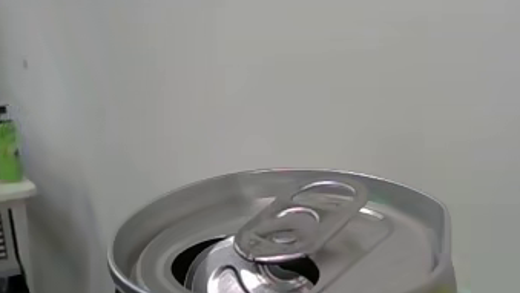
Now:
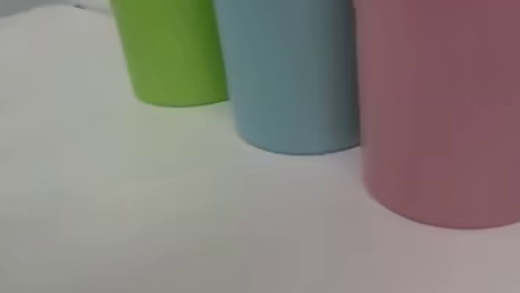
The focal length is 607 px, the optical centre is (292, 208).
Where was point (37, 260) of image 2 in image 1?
out of view
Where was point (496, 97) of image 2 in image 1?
out of view
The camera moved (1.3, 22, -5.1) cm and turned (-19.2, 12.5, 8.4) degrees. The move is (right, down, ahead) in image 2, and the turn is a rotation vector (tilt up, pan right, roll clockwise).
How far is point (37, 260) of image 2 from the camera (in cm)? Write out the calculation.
Same point in image 1: out of view, so can't triangulate
Depth by eye ≈ 43.4 cm
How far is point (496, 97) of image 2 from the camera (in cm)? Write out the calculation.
Same point in image 1: out of view, so can't triangulate
Depth by eye ≈ 36.8 cm
